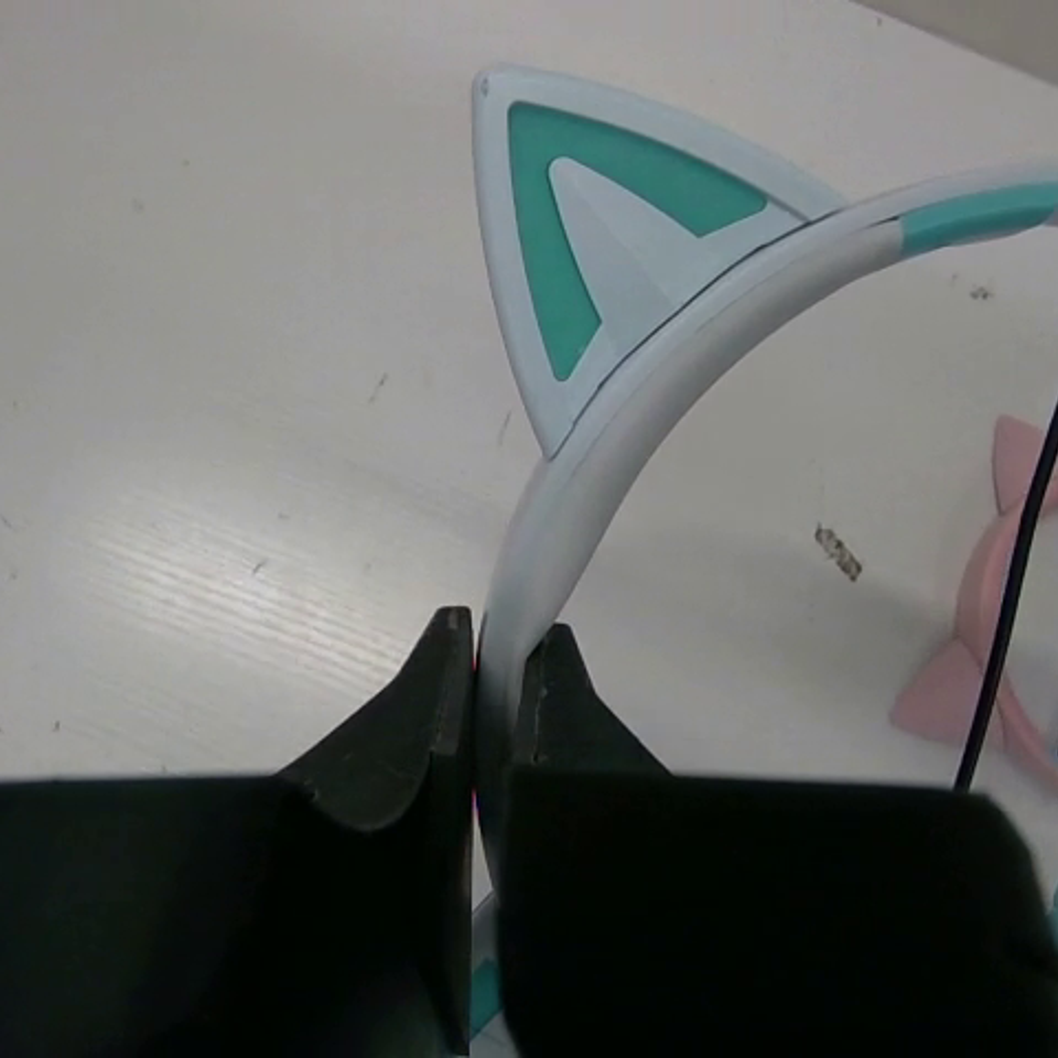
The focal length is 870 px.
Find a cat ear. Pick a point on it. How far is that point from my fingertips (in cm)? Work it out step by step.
Where the fingertips would meet: at (507, 634), depth ≈ 14.9 cm
Cat ear: at (618, 199), depth ≈ 11.6 cm
Forward = object depth − fingertip depth = 11.6 − 14.9 = -3.3 cm
Right of the fingertips ≈ 1.6 cm
Down from the fingertips ≈ -6.2 cm
Distance = √(forward² + right² + down²) = √((-3.3)² + 1.6² + (-6.2)²) = 7.2 cm
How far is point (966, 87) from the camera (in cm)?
48.6
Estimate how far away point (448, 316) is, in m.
0.431
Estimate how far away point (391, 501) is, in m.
0.410
